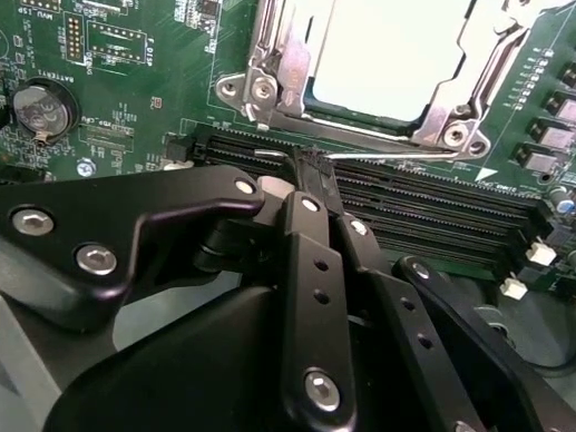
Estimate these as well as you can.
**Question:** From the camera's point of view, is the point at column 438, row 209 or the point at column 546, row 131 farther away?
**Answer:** point at column 438, row 209

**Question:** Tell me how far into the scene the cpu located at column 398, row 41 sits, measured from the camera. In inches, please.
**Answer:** 5.3

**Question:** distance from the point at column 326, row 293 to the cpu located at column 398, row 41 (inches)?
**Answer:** 3.5

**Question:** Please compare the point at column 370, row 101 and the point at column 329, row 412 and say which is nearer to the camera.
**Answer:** point at column 329, row 412

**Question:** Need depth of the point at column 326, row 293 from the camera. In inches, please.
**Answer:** 3.5

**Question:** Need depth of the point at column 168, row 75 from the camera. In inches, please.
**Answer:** 6.0

